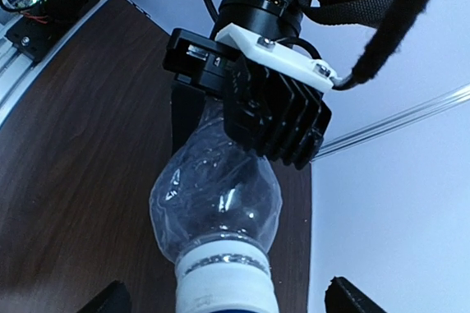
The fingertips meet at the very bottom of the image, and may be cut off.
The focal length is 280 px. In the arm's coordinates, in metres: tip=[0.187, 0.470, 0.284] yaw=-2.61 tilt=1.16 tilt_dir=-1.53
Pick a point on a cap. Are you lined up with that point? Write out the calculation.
Cap: pixel (226, 300)
Spot straight below the gripper: (56, 281)
Gap right in the image: about -0.022 m, ignoring height (the point only appears right of the landing spot because of the viewpoint)
Gap up in the image: about -0.001 m
Image right, in the arm's axes = (cos(yaw), sin(yaw)) = (cos(-2.61), sin(-2.61)) = (-0.862, -0.507)
Image up, in the arm's axes = (-sin(yaw), cos(yaw)) = (0.507, -0.862)
Move = gap right * image right + gap up * image up = -0.022 * (-0.862, -0.507) + (-0.001) * (0.507, -0.862) = (0.018, 0.012) m
New position = tip + move = (0.187, 0.470) + (0.018, 0.012) = (0.205, 0.482) m
Distance to move = sqrt(0.018^2 + 0.012^2) = 0.022 m
Lined up (within 0.02 m)? 0.022 >= 0.02, so no
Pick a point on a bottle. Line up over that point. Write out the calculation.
Bottle: pixel (215, 203)
Spot straight below the gripper: (56, 281)
Gap right in the image: about -0.012 m, ignoring height (the point only appears right of the landing spot because of the viewpoint)
Gap up in the image: about 0.034 m
Image right, in the arm's axes = (cos(yaw), sin(yaw)) = (cos(-2.61), sin(-2.61)) = (-0.862, -0.507)
Image up, in the arm's axes = (-sin(yaw), cos(yaw)) = (0.507, -0.862)
Move = gap right * image right + gap up * image up = -0.012 * (-0.862, -0.507) + 0.034 * (0.507, -0.862) = (0.028, -0.023) m
New position = tip + move = (0.187, 0.470) + (0.028, -0.023) = (0.215, 0.447) m
Distance to move = sqrt(0.028^2 + (-0.023)^2) = 0.036 m
Lined up before the move (within 0.02 m)? 0.036 >= 0.02, so no
